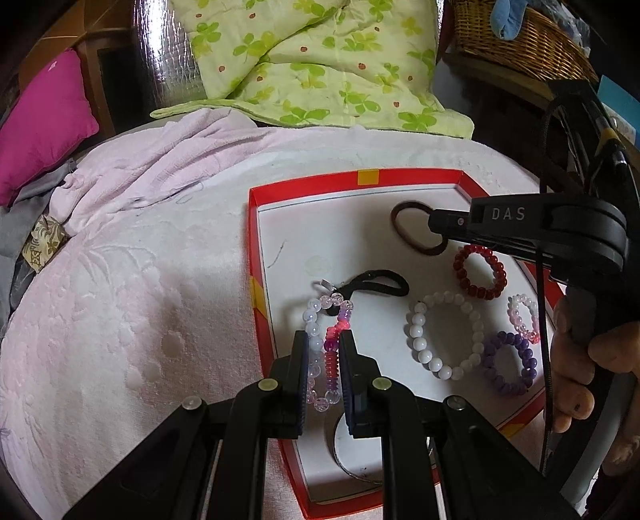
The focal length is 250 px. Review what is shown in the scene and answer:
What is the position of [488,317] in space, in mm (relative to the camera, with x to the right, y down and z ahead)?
(140, 36, 167)

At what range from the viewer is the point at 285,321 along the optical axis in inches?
6.76

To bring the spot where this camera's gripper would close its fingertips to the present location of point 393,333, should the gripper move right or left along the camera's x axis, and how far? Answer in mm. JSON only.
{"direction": "right", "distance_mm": 51}

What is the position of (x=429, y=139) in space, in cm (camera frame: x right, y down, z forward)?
(23.5, -29.2, 43.3)

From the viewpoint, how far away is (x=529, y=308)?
6.74 inches

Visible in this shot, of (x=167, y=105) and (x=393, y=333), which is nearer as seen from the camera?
(x=393, y=333)

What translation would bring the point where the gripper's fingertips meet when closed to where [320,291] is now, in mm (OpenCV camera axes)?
(1, -22, 55)

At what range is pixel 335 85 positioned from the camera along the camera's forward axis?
0.492 m

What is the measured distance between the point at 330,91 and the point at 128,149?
0.482 metres

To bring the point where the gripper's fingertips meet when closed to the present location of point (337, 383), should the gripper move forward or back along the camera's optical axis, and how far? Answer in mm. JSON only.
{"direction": "back", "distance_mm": 18}

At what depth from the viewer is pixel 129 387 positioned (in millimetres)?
133

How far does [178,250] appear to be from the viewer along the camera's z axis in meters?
0.221

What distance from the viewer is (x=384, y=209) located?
243mm

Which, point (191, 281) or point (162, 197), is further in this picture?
point (162, 197)

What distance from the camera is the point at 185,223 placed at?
253 millimetres

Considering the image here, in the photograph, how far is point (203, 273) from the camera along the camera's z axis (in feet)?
0.664

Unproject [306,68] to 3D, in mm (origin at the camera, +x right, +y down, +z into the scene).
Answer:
(-36, -545, 480)

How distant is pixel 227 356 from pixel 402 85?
2.451 ft

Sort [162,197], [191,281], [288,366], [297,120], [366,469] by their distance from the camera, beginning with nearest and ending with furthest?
[288,366] → [366,469] → [191,281] → [162,197] → [297,120]

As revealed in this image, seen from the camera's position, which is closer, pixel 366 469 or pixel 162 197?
pixel 366 469

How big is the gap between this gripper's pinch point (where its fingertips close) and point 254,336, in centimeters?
6.3

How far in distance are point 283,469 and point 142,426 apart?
0.353 feet

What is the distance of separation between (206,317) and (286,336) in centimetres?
6.9

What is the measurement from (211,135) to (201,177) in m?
0.073

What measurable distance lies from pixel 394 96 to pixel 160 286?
67.9 cm

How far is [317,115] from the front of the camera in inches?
17.72

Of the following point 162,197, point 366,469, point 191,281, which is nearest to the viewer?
point 366,469
